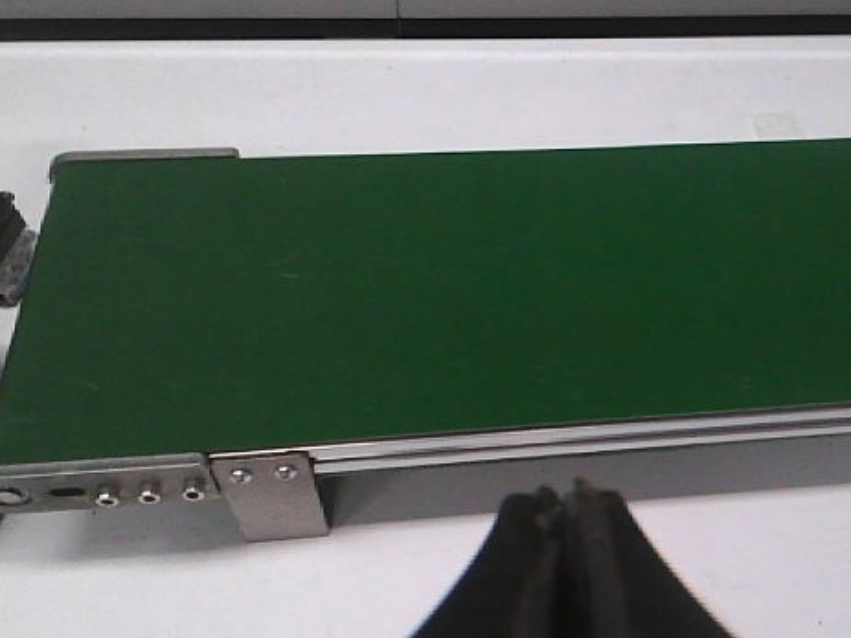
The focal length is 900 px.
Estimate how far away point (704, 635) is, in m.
0.083
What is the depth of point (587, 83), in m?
0.557
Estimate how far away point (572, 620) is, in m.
0.104
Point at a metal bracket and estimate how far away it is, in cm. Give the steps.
Location: (271, 488)
Edge pixels: (226, 498), (316, 494)
Apparent size = √((316 − 226)² + (498 − 494)²) = 90 px
Real size ≈ 3.2 cm
Depth = focal length × real size / apparent size = 900 × 3.2 / 90 = 32.0 cm
